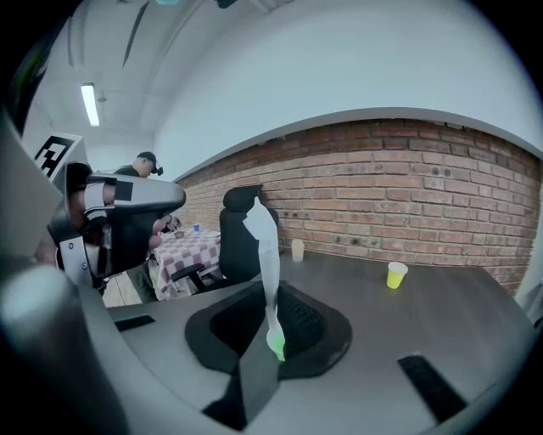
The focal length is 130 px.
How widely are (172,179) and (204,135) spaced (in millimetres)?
1040

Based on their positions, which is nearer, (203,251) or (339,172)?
(339,172)

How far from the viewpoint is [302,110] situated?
460 mm

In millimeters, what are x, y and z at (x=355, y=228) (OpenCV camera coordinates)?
(404, 51, 555)

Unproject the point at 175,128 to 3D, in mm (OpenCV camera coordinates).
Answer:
(-1308, -1222, 1295)

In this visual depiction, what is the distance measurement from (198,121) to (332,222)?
1.387m

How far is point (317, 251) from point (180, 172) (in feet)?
5.417

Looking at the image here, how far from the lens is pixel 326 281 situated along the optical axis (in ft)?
1.439

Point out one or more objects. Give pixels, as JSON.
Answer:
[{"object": "green cup", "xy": [277, 343]}, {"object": "white straw", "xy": [265, 254]}]

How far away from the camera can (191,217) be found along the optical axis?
1.588 meters

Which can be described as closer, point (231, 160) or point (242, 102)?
point (242, 102)

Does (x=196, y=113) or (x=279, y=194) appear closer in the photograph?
(x=279, y=194)

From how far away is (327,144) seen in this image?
55.3cm

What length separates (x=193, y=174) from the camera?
1.368 m

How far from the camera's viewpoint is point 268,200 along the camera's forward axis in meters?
0.812

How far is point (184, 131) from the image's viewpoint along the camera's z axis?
1.119 m

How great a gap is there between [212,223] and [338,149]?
1245 millimetres

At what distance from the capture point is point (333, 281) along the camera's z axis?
16.98 inches
